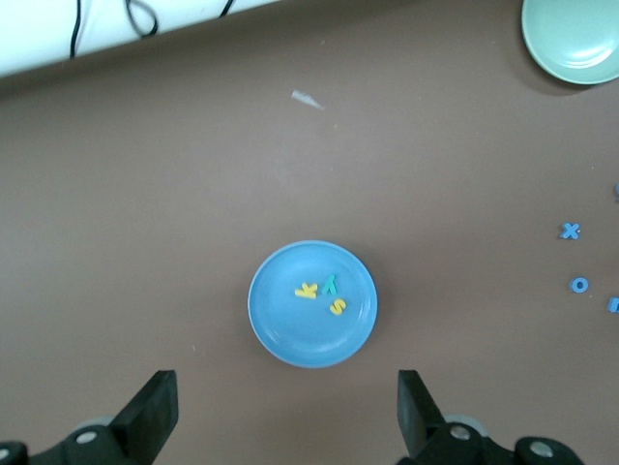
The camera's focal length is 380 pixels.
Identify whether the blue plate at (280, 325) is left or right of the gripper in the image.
left
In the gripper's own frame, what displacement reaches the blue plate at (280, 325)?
4.0 cm to the left, 11.4 cm down, 41.8 cm forward
